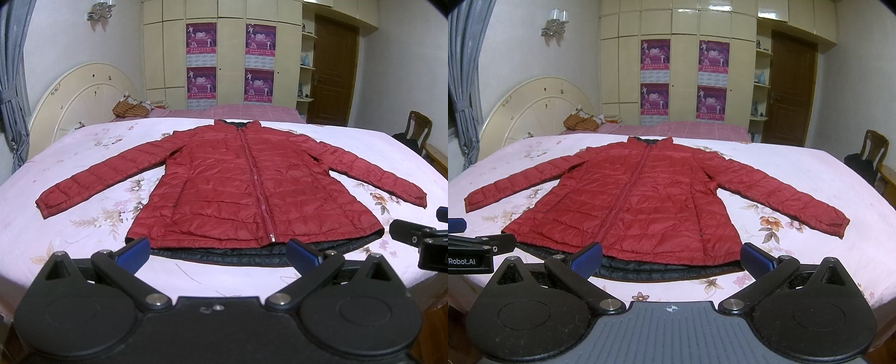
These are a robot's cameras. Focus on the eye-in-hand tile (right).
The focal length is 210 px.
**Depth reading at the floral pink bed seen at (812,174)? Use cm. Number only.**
62.6

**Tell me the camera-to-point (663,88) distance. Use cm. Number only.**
236.3

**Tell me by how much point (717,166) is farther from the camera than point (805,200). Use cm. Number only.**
15.4

